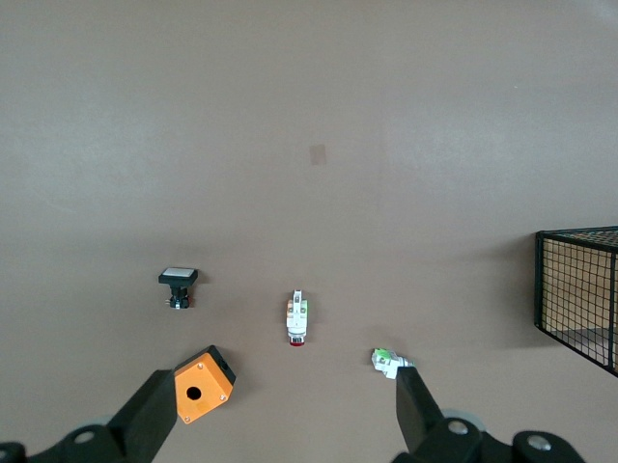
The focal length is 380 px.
(1) What distance is the spot at pixel (509, 323) from the camera at? (in cm)
Solution: 59.3 centimetres
(2) If I'm looking through this camera, how far away is the spot at pixel (285, 237)? (in cm)
Solution: 57.5 centimetres
(3) What's the depth of the spot at pixel (133, 212) in this frame? (in cm)
Solution: 57.1 centimetres
(4) Does the spot at pixel (236, 34) lie beyond 100 centimetres of the camera?
Solution: nope
(5) Along the viewing direction, how far away is the spot at pixel (125, 106)? (in cm)
Solution: 54.8 centimetres
(6) Depth to the spot at pixel (112, 348), please. (in cm)
Solution: 60.0 centimetres
(7) Can you tell how far the spot at pixel (40, 195) is from the camera? (in cm)
Solution: 56.7 centimetres
